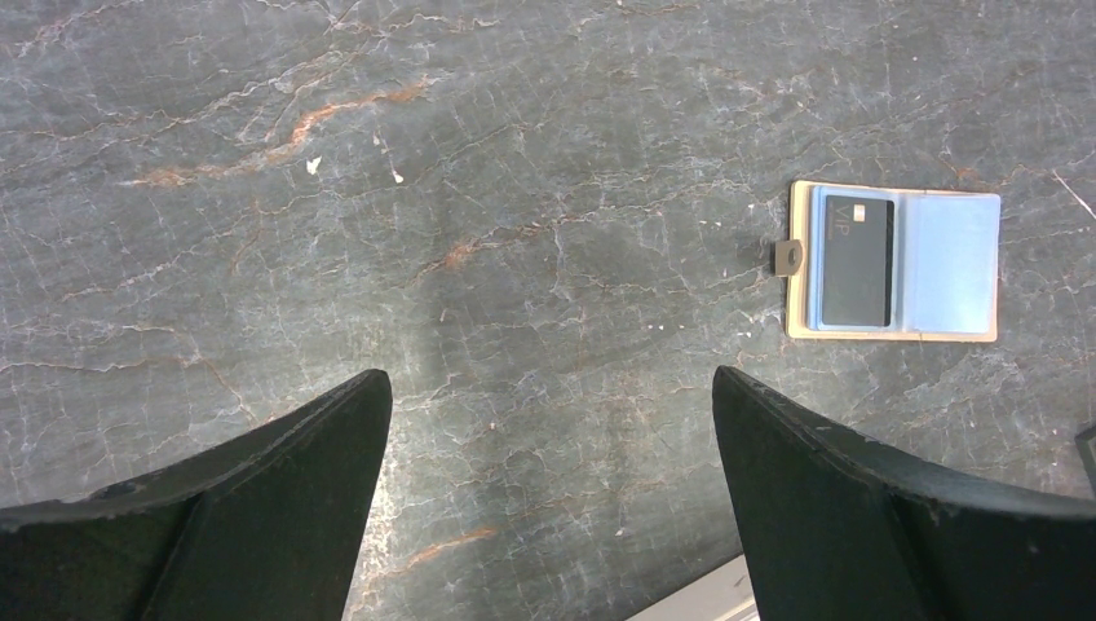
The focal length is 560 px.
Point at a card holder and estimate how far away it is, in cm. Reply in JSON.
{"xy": [892, 281], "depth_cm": 37.8}
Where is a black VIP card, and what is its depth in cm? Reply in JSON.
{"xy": [857, 249], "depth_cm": 37.2}
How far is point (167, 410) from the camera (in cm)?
30.8
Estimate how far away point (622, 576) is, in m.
0.35
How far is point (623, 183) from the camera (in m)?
0.35
